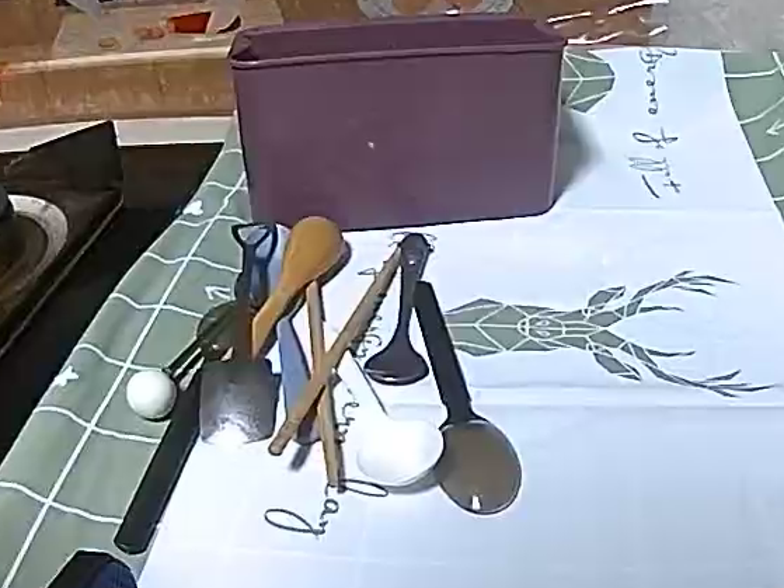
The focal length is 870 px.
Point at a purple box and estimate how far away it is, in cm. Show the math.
Pixel: (407, 121)
Endpoints: (241, 131), (559, 115)
Size in pixels = √((559 - 241)² + (131 - 115)²) = 318 px
Physical size ≈ 17.9 cm
Distance = focal length · physical size / size in pixels = 870 · 17.9 / 318 = 49.0 cm
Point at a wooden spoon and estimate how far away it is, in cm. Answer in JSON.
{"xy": [313, 247], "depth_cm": 44.9}
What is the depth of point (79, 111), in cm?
66.6
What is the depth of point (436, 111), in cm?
46.9
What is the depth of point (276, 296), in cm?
41.6
